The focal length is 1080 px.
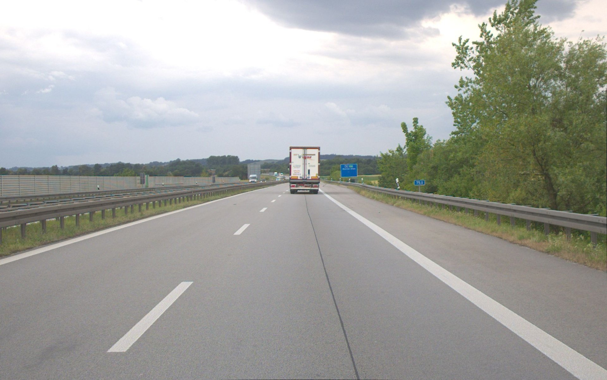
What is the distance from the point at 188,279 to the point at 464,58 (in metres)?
36.2

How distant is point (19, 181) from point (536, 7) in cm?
4361

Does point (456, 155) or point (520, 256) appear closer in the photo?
point (520, 256)

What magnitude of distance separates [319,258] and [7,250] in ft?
19.3

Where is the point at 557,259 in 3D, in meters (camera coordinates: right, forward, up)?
(4.48, 18.94, -1.27)

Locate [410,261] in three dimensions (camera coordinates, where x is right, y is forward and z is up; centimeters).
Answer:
(189, 1880, -130)

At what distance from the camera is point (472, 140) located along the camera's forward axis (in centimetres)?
4962

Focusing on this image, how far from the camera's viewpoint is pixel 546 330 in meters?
10.5

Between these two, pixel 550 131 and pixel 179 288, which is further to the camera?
pixel 550 131

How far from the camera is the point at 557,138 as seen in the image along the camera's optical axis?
37075 mm

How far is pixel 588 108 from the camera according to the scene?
36780mm

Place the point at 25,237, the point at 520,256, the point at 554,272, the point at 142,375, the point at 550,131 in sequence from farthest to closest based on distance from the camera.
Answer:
the point at 550,131 > the point at 25,237 > the point at 520,256 > the point at 554,272 > the point at 142,375

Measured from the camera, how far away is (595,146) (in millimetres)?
36523

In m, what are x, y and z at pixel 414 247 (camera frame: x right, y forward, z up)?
(2.32, 22.23, -1.24)

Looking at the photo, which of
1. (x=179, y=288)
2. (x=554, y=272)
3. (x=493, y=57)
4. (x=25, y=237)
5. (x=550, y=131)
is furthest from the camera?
(x=493, y=57)

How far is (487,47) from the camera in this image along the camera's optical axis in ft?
163

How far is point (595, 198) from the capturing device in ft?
133

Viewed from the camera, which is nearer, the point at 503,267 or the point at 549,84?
the point at 503,267

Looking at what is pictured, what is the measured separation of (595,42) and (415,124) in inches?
1487

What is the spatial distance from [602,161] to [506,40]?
12075mm

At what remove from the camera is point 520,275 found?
16063 mm

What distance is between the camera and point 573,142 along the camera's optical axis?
121 feet

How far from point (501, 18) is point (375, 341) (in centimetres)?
4072
